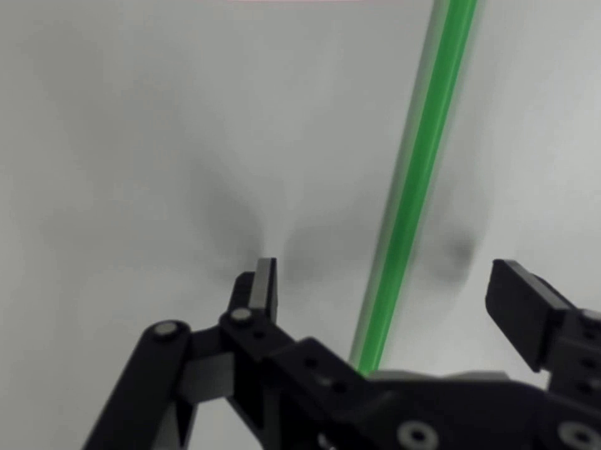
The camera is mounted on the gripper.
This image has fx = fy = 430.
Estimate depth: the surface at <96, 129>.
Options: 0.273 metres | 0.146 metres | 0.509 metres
0.146 metres

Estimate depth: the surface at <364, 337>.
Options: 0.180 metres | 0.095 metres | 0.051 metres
0.180 metres

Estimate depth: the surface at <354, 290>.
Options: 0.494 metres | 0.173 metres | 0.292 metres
0.173 metres

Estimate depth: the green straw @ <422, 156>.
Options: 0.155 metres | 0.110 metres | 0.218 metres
0.155 metres

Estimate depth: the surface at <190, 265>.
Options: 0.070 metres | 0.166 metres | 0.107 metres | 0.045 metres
0.166 metres

